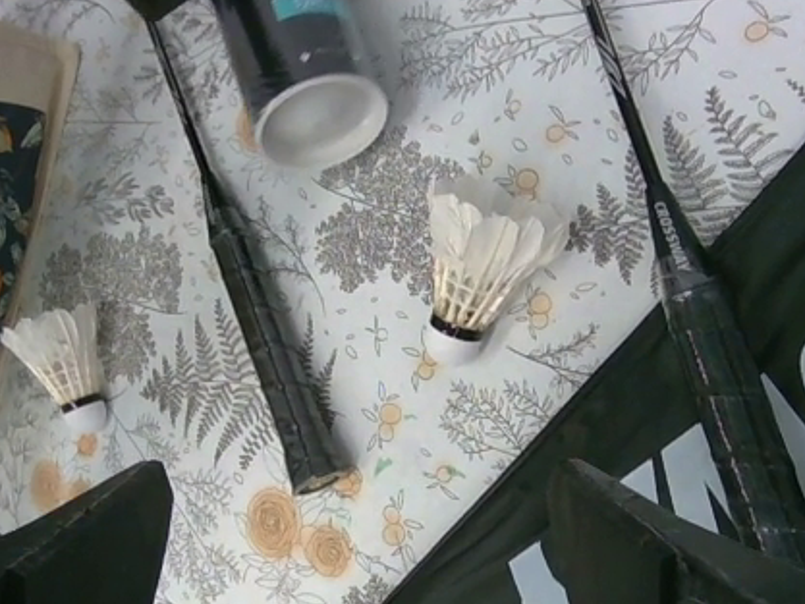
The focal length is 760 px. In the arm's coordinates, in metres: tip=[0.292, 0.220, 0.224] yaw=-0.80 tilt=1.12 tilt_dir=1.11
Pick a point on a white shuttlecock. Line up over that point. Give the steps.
White shuttlecock: pixel (56, 342)
Where the gripper would land: (641, 487)
Gap right in the picture ≈ -0.343 m
Gap up in the picture ≈ 0.098 m
Picture right, in the arm's axes = (cos(yaw), sin(yaw)) = (cos(-0.80), sin(-0.80)) = (0.697, -0.717)
Picture up, in the arm's axes = (-sin(yaw), cos(yaw)) = (0.717, 0.697)
Move = gap right · picture right + gap up · picture up = -0.343 · (0.697, -0.717) + 0.098 · (0.717, 0.697) = (-0.169, 0.314) m
New position = tip + move = (0.292, 0.220) + (-0.169, 0.314) = (0.123, 0.534) m
Length of the move = √((-0.169)² + 0.314²) = 0.357 m
Lined up to begin with (within 0.02 m)? 0.357 ≥ 0.02, so no
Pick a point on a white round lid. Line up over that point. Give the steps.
White round lid: pixel (323, 120)
Where the gripper would land: (641, 487)
Gap right in the picture ≈ -0.129 m
Gap up in the picture ≈ 0.184 m
Picture right, in the arm's axes = (cos(yaw), sin(yaw)) = (cos(-0.80), sin(-0.80)) = (0.697, -0.717)
Picture up, in the arm's axes = (-sin(yaw), cos(yaw)) = (0.717, 0.697)
Move = gap right · picture right + gap up · picture up = -0.129 · (0.697, -0.717) + 0.184 · (0.717, 0.697) = (0.042, 0.221) m
New position = tip + move = (0.292, 0.220) + (0.042, 0.221) = (0.334, 0.441) m
Length of the move = √(0.042² + 0.221²) = 0.225 m
Lined up to begin with (within 0.02 m)? 0.225 ≥ 0.02, so no
